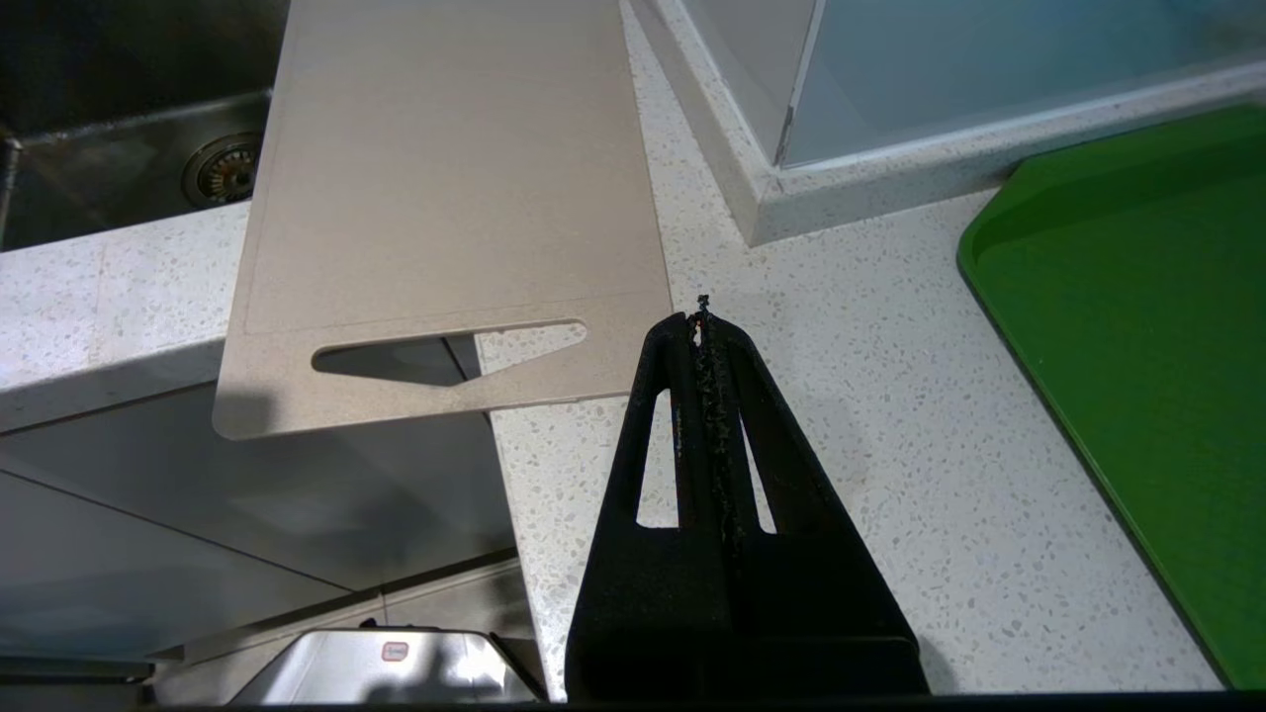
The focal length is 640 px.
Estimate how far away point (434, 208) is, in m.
0.383
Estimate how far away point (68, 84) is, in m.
0.686
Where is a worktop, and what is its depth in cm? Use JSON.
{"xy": [842, 415], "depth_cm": 32.9}
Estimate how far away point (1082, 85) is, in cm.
35.9
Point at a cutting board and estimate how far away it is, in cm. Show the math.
Pixel: (444, 178)
Opposite edges: (249, 220), (657, 220)
Size in the image = 657 - 249 = 408 px
Physical size ≈ 24.6 cm
Depth = focal length × physical size / size in the image = 640 × 24.6 / 408 = 38.6 cm
